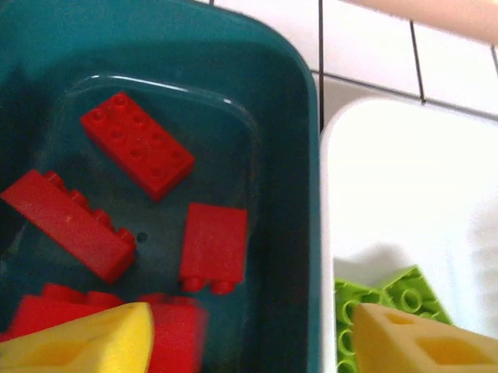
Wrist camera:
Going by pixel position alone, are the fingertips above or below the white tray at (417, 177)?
Below.
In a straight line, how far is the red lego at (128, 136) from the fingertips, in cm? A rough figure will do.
~14 cm.
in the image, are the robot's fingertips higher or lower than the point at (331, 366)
Higher.
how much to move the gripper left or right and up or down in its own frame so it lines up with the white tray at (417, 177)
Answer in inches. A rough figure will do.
Right by 5 in / down by 1 in.
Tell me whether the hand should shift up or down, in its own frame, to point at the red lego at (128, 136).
Up.
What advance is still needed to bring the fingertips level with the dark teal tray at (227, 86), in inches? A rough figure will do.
~7 in.
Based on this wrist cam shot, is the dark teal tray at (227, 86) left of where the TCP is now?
Yes.
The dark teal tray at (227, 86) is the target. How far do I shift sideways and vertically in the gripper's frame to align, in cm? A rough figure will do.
Left by 1 cm / up by 4 cm.
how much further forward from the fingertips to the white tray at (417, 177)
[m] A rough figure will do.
~0.16 m.
